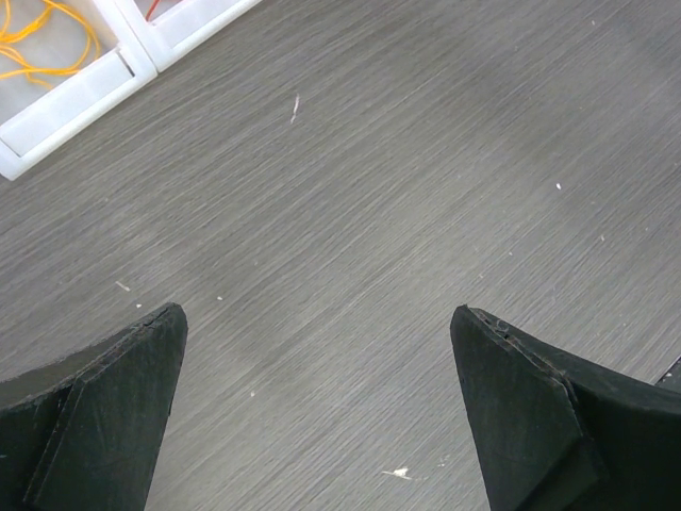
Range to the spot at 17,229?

Around 31.0 cm

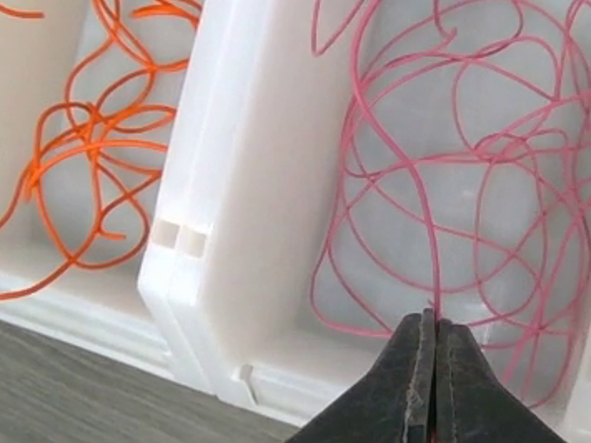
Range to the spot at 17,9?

Around 28.5 cm

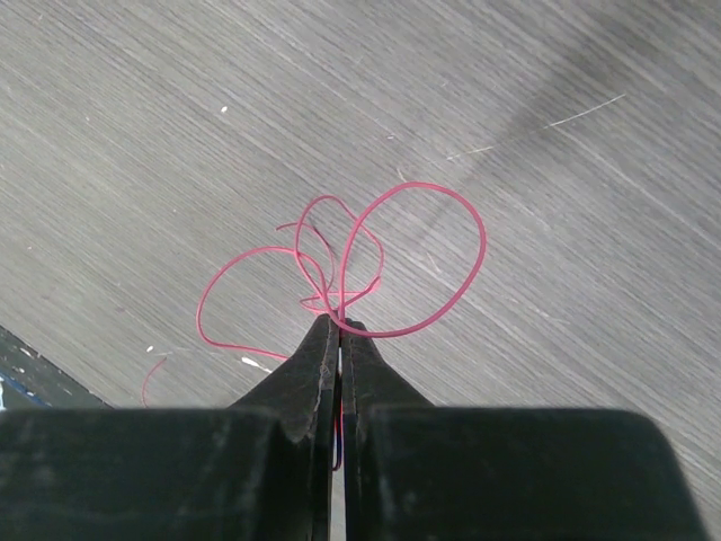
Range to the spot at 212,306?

Around 31.1 cm

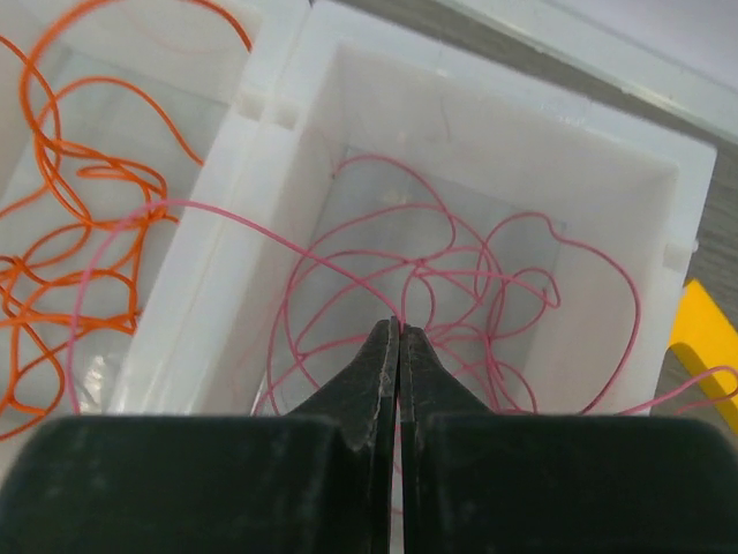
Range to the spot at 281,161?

Around 13.2 cm

